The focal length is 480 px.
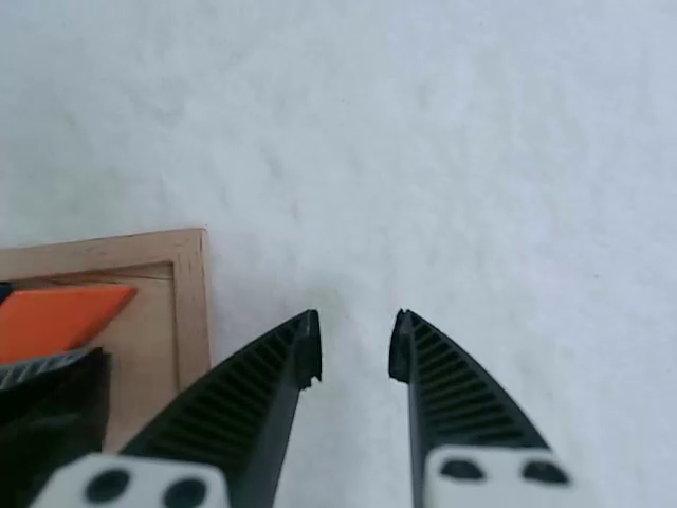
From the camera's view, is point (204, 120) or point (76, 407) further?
point (204, 120)

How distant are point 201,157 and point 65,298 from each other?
0.196 ft

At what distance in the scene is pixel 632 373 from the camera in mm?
153

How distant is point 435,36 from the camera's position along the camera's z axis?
15.8 centimetres

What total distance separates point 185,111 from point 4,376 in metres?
0.09

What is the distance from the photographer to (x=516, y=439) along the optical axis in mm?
86

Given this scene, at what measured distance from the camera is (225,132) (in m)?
0.15

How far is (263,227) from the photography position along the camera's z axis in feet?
0.50

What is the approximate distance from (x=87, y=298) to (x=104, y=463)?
8.5cm

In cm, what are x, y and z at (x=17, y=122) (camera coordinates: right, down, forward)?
(-10.7, -4.3, 15.4)

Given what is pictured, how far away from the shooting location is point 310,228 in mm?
154

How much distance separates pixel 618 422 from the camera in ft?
0.50

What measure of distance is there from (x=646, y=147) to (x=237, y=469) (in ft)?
0.52

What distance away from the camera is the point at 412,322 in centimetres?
12.5

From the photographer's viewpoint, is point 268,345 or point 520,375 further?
point 520,375

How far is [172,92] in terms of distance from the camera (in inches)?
6.12

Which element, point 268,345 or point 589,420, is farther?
point 589,420

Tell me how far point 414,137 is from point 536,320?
71 millimetres

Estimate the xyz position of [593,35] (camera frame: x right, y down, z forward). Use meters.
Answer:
(0.081, -0.073, 0.159)

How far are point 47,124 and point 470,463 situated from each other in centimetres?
15.9

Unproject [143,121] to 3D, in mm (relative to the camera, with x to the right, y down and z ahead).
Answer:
(-67, -43, 155)
